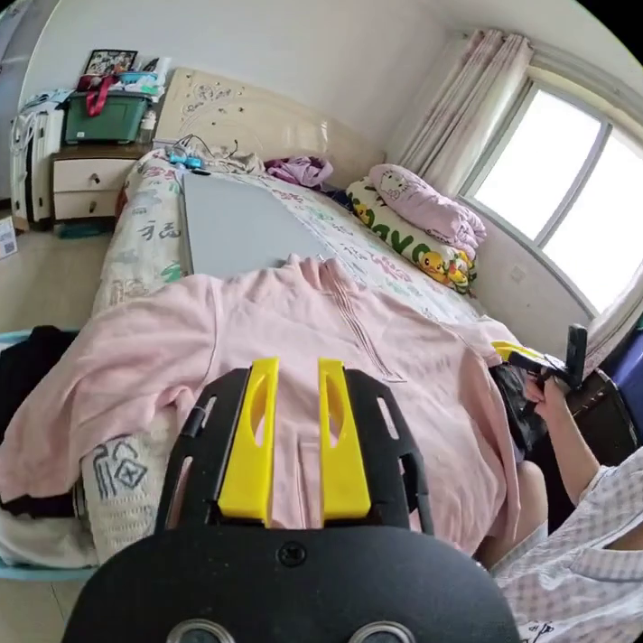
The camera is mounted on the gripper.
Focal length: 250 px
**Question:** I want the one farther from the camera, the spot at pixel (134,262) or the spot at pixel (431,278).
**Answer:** the spot at pixel (431,278)

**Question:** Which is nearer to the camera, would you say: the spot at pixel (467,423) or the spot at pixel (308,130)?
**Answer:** the spot at pixel (467,423)

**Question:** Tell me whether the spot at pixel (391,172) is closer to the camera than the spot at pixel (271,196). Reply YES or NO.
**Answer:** NO

